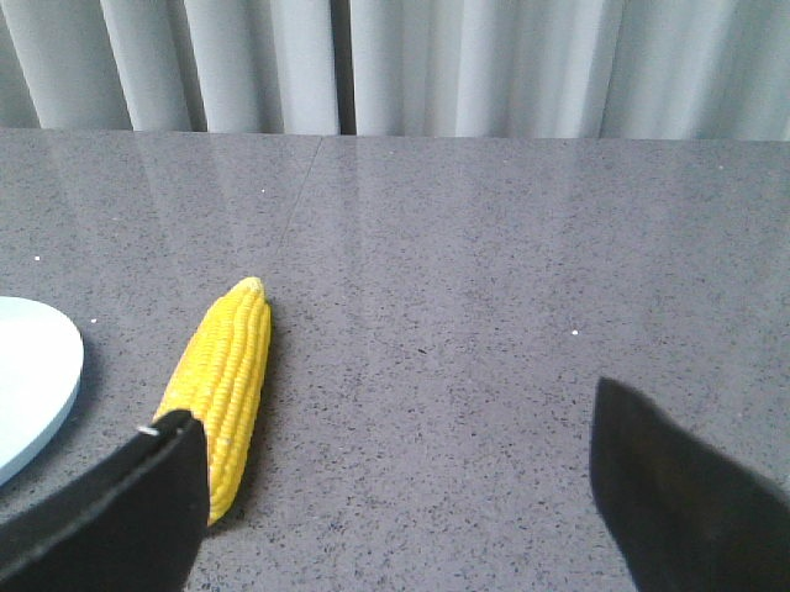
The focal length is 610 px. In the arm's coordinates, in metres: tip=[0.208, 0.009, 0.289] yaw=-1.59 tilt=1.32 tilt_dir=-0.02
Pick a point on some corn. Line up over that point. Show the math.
Corn: at (215, 382)
Where the gripper would land: below the image
Gap right in the image: about -0.101 m
Gap up in the image: about 0.154 m
Image right, in the arm's axes = (cos(yaw), sin(yaw)) = (cos(-1.59), sin(-1.59)) = (-0.019, -1.000)
Image up, in the arm's axes = (-sin(yaw), cos(yaw)) = (1.000, -0.019)
Move = gap right * image right + gap up * image up = -0.101 * (-0.019, -1.000) + 0.154 * (1.000, -0.019) = (0.156, 0.098) m
New position = tip + move = (0.208, 0.009) + (0.156, 0.098) = (0.364, 0.107) m
Length of the move = sqrt(0.156^2 + 0.098^2) = 0.184 m
Lined up to begin with (within 0.02 m)? 0.184 >= 0.02, so no
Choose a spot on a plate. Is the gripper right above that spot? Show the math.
Plate: at (42, 352)
Where the gripper would land: below the image
Gap right in the image: about -0.232 m
Gap up in the image: about 0.219 m
Image right, in the arm's axes = (cos(yaw), sin(yaw)) = (cos(-1.59), sin(-1.59)) = (-0.019, -1.000)
Image up, in the arm's axes = (-sin(yaw), cos(yaw)) = (1.000, -0.019)
Move = gap right * image right + gap up * image up = -0.232 * (-0.019, -1.000) + 0.219 * (1.000, -0.019) = (0.223, 0.228) m
New position = tip + move = (0.208, 0.009) + (0.223, 0.228) = (0.431, 0.237) m
Length of the move = sqrt(0.223^2 + 0.228^2) = 0.319 m
Lined up (within 0.02 m)? 0.319 >= 0.02, so no
